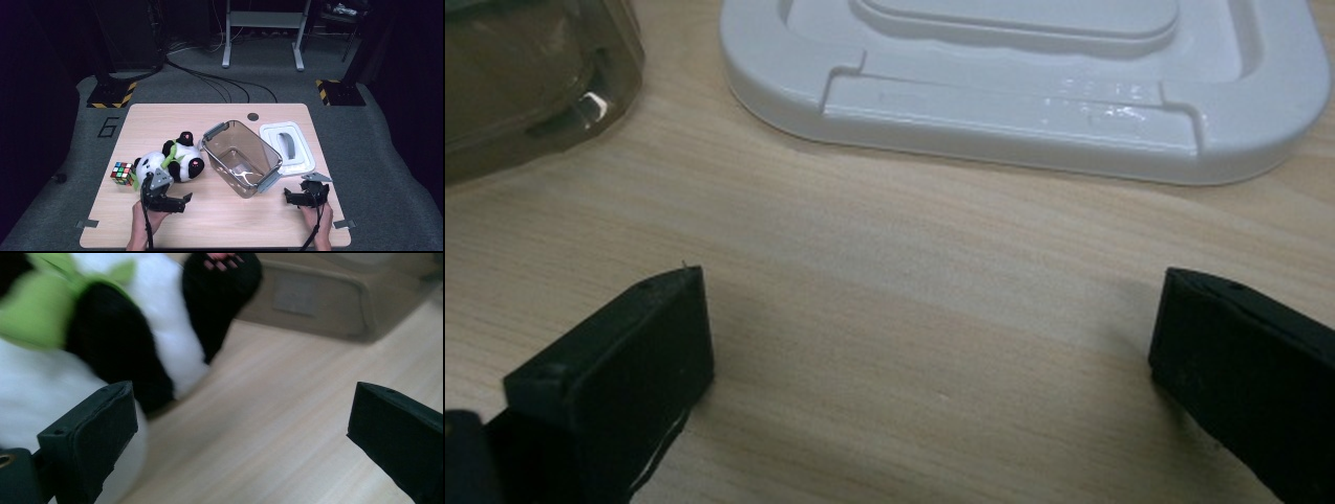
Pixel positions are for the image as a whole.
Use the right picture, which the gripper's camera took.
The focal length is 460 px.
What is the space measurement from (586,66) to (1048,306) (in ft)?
0.434

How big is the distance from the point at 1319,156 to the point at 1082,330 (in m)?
0.087

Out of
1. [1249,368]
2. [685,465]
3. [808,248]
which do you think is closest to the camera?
[1249,368]

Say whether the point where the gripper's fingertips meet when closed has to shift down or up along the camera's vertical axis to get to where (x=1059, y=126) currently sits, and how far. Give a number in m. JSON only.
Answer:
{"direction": "up", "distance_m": 0.037}

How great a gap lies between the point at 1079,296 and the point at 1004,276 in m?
0.017

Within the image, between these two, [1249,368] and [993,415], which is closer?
[1249,368]

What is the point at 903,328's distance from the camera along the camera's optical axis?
10.0cm

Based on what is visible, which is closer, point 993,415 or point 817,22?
point 993,415

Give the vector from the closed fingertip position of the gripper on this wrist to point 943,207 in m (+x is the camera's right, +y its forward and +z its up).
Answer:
(0.005, 0.002, 0.018)

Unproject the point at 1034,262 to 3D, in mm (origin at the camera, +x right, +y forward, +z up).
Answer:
(34, 107, -3)

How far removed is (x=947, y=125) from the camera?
11.4cm

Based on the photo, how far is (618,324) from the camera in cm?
6.1

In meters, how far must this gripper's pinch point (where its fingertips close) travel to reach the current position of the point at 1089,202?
0.046

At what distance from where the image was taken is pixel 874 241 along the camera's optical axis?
11.0cm

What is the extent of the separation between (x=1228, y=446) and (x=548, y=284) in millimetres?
138

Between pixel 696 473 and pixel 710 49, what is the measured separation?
12.1 cm

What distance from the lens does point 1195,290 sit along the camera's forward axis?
72 mm

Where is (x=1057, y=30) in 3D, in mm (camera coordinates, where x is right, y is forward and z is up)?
(46, 126, 61)

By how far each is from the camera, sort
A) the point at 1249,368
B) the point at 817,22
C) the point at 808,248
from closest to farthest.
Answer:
1. the point at 1249,368
2. the point at 808,248
3. the point at 817,22

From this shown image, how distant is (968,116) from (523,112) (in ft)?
0.365

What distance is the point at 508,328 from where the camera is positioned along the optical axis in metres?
0.101

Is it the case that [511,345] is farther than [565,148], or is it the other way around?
[565,148]

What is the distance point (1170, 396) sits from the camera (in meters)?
0.092

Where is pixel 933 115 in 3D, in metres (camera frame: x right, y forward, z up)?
(0.011, 0.115, 0.035)

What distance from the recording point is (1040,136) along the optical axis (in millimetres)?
112

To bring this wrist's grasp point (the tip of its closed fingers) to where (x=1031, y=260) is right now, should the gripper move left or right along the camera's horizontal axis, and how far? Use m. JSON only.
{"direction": "right", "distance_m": 0.025}

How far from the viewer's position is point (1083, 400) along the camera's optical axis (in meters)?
0.093
